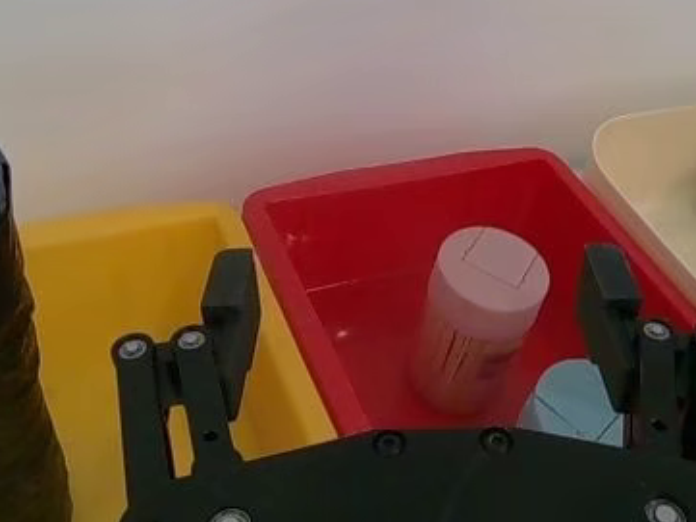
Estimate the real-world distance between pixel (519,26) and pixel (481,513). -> 35.6 centimetres.
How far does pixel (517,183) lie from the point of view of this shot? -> 40.9 centimetres.
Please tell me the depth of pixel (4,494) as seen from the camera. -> 26.0 centimetres.
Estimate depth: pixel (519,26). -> 41.2 centimetres.
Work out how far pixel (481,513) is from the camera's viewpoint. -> 10.8 centimetres.
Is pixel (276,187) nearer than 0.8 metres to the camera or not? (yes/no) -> Yes.
